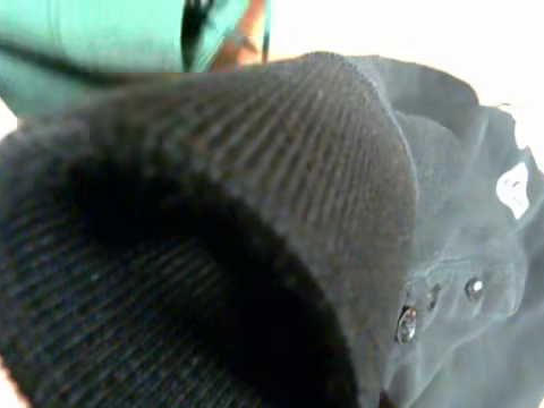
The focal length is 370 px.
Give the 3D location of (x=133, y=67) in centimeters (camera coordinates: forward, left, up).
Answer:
(13.2, 4.8, 4.7)

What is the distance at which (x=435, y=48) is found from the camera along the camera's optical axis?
9.81 inches

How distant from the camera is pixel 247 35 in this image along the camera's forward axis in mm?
195

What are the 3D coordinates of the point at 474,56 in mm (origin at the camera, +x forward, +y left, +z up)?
(261, -152, 111)

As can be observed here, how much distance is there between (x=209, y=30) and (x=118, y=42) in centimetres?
3.9

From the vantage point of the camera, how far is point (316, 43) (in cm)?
21.3

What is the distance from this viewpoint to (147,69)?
0.435 feet

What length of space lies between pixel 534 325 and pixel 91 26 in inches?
13.92

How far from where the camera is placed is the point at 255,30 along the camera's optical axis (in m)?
0.20

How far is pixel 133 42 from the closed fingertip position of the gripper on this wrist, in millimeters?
107

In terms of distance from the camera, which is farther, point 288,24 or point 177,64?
point 288,24

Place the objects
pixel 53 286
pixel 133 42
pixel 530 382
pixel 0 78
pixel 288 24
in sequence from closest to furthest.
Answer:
pixel 53 286, pixel 133 42, pixel 0 78, pixel 288 24, pixel 530 382

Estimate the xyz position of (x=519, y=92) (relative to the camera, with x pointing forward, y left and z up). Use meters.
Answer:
(0.273, -0.197, 0.089)

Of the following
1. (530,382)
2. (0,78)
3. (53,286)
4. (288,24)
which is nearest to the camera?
(53,286)

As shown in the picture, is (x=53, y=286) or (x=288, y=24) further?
(x=288, y=24)

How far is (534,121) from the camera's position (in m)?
0.28

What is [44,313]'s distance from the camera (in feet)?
0.21

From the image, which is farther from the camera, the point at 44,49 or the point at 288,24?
the point at 288,24

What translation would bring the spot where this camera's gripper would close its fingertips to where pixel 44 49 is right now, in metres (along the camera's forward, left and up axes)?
(0.038, 0.086, 0.087)

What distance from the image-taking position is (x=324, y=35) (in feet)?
0.71

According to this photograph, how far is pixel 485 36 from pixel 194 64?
240mm

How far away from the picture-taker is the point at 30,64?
144 mm

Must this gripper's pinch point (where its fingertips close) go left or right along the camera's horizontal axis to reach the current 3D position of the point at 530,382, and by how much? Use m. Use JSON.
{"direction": "right", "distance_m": 0.199}

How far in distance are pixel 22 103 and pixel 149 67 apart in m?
0.06

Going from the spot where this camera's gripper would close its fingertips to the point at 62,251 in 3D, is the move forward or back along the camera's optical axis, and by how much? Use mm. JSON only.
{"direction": "back", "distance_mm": 28}

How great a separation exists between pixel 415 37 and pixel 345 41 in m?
0.06
